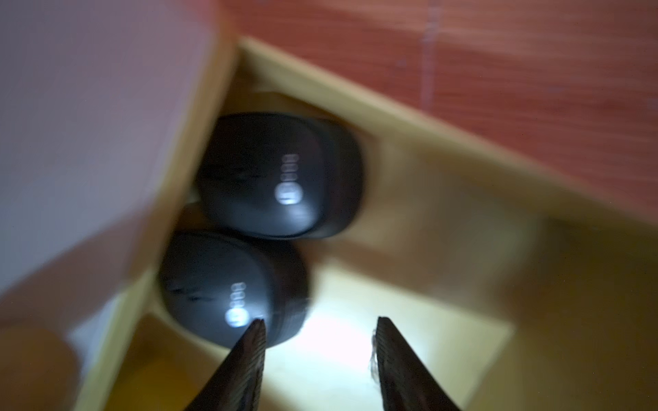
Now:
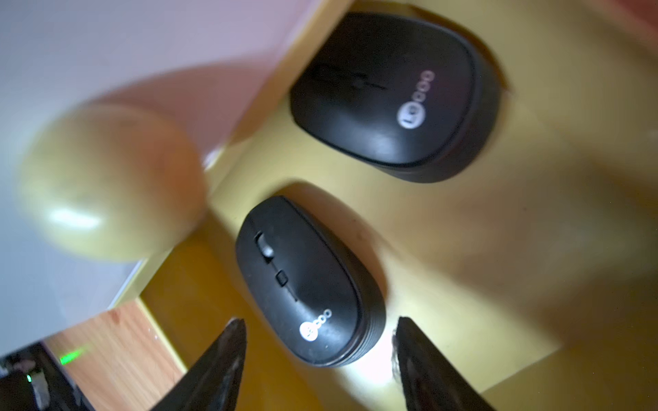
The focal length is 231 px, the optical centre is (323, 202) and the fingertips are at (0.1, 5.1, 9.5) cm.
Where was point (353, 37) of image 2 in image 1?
[227, 138]
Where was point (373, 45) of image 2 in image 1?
[243, 142]
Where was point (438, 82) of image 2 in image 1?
[300, 161]
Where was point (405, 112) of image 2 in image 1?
[280, 192]
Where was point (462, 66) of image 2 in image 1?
[314, 144]
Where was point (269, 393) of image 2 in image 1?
out of view
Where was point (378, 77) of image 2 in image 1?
[254, 167]
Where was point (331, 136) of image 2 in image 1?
[238, 224]
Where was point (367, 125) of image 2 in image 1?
[260, 209]
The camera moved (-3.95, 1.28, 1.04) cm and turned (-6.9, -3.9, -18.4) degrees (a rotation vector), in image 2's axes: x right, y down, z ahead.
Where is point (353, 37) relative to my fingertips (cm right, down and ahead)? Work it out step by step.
Same point in image 1: (227, 138)
Lens distortion: small
With the camera's turn undone = (227, 138) rotated by (6.9, 3.9, 18.4) degrees = (270, 83)
Disparity in x = 270 − 353 = -83 px
Pixels from centre = 270 − 323 = -53 px
Depth = (focal length × move right − pixels from centre × move ahead) ÷ disparity = (231 × (-3.95) − (-53) × 1.04) ÷ (-83) = (-912.45 − (-55.12)) ÷ (-83) = -857.33 ÷ (-83) = 10.3 cm
Right of the camera ≈ 1.4 cm
Down from the camera ≈ -6.9 cm
From the fingertips = (right, down, depth) − fingertips = (1.4, -6.9, 10.3) − (0.1, 5.1, 9.5) = (1.3, -12.0, 0.8) cm
If I closed now, would that point be between the fingertips? no
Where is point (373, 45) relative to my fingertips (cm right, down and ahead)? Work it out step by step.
Same point in image 1: (243, 142)
Lens distortion: small
With the camera's turn undone = (243, 142) rotated by (6.9, 3.9, 18.4) degrees = (285, 92)
Disparity in x = 285 − 373 = -88 px
Pixels from centre = 285 − 323 = -38 px
Depth = (focal length × move right − pixels from centre × move ahead) ÷ disparity = (231 × (-3.95) − (-38) × 1.04) ÷ (-88) = (-912.45 − (-39.52)) ÷ (-88) = -872.93 ÷ (-88) = 9.9 cm
Right of the camera ≈ 2.2 cm
Down from the camera ≈ -6.3 cm
From the fingertips = (right, down, depth) − fingertips = (2.2, -6.3, 9.9) − (0.1, 5.1, 9.5) = (2.1, -11.4, 0.4) cm
If I closed now, would that point be between the fingertips? no
